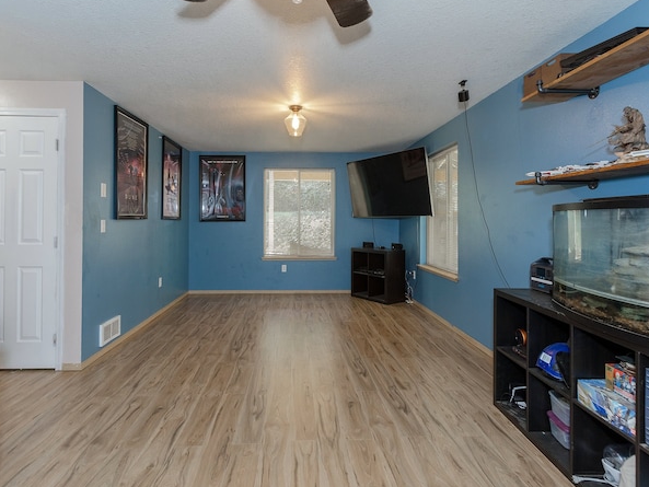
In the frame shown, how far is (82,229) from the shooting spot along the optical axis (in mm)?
2897

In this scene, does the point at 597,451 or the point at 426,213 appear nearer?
the point at 597,451

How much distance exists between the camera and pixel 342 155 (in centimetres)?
615

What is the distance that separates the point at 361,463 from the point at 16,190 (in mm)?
3228

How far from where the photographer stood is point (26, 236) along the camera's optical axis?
9.26 feet

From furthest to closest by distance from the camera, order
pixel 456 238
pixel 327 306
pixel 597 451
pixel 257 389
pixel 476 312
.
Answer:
pixel 327 306 > pixel 456 238 > pixel 476 312 > pixel 257 389 > pixel 597 451

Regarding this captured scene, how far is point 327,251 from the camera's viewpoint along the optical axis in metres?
6.23

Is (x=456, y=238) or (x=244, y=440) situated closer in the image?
(x=244, y=440)

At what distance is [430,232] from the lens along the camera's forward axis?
5013 millimetres

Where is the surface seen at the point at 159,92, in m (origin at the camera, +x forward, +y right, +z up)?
(3.12, -1.46, 1.33)

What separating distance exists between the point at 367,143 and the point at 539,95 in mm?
3249

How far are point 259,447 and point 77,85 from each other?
10.1 ft

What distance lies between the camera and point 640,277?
137cm

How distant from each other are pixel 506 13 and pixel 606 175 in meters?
1.02

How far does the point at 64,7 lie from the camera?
1870 millimetres

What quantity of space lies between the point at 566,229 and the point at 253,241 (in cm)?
488

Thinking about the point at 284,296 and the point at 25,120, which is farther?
the point at 284,296

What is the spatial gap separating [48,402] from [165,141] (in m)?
3.41

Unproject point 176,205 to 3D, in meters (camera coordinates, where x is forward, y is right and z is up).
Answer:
(5.22, -2.19, 0.57)

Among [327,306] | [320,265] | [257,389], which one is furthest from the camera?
[320,265]

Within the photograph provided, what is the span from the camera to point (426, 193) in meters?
4.34

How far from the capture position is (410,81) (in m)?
2.94

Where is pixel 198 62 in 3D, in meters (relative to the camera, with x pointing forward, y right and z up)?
(2.55, -0.91, 1.30)
